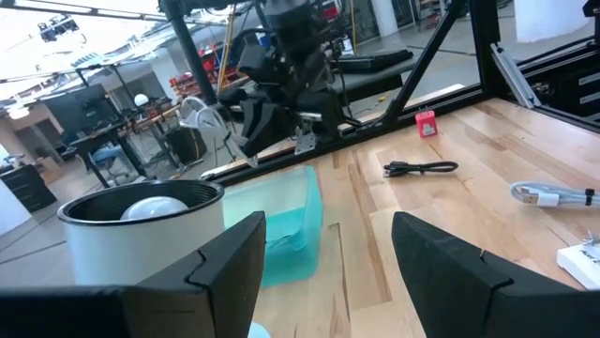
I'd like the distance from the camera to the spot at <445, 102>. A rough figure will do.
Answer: 70cm.
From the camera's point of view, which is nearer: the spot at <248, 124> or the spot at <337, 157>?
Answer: The spot at <248, 124>.
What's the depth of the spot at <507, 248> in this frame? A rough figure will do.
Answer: 34cm.
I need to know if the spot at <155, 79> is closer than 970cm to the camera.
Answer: Yes.
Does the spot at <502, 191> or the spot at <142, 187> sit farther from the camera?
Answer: The spot at <502, 191>.
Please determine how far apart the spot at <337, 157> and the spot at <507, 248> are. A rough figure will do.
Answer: 44cm.
